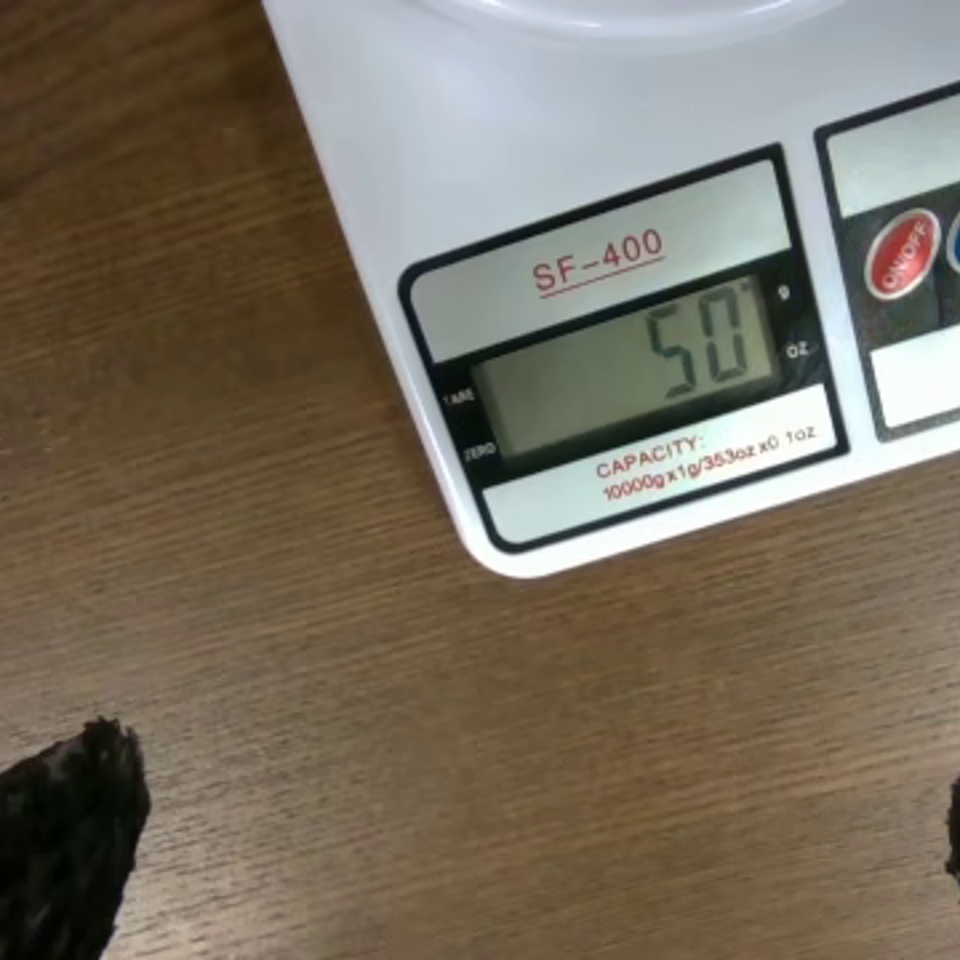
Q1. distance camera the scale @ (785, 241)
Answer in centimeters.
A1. 15 centimeters

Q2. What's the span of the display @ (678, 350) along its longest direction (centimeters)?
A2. 5 centimeters

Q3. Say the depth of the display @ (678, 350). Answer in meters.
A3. 0.15 meters

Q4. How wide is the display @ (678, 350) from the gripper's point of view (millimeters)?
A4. 17 millimeters

